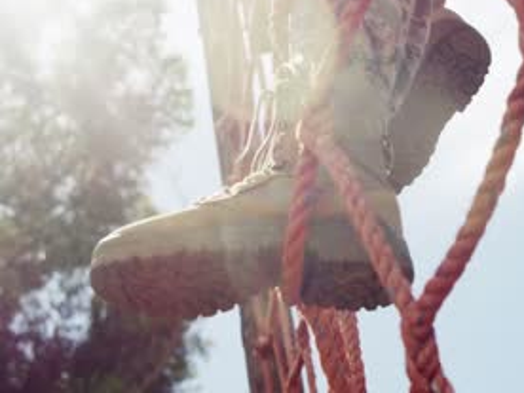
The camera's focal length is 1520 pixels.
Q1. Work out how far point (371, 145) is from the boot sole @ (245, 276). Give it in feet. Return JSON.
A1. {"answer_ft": 0.6}

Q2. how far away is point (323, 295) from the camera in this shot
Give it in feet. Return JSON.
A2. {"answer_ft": 4.6}

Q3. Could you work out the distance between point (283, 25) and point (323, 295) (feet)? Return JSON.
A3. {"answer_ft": 0.9}

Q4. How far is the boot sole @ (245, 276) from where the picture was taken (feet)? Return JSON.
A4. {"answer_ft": 4.6}

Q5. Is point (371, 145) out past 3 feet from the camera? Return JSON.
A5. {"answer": true}

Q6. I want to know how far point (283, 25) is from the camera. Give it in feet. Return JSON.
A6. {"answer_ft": 5.0}

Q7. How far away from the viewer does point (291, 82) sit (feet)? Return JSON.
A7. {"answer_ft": 5.0}

